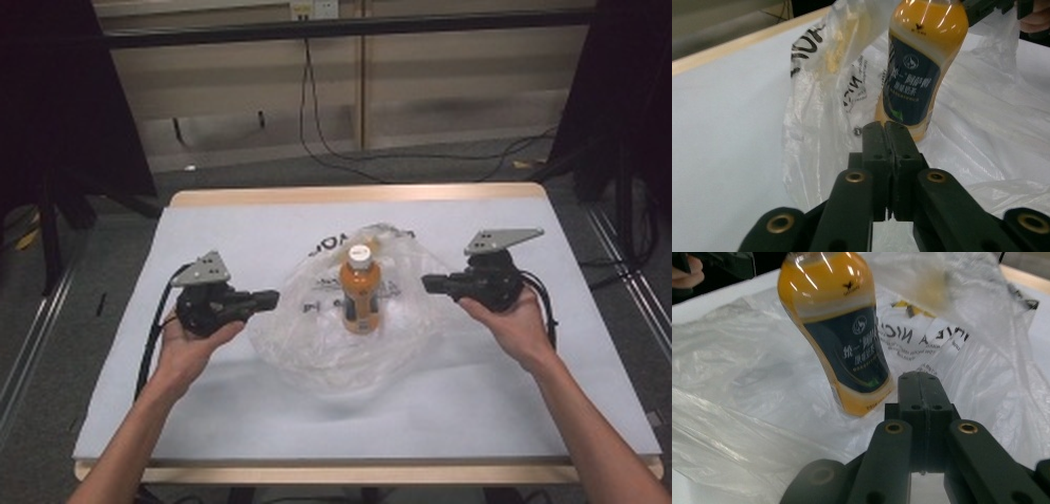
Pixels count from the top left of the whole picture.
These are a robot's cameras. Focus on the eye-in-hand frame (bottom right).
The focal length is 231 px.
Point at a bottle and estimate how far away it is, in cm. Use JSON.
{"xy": [838, 329], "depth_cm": 14.8}
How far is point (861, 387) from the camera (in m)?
0.19
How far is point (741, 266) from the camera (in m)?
0.23
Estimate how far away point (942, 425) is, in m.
0.08
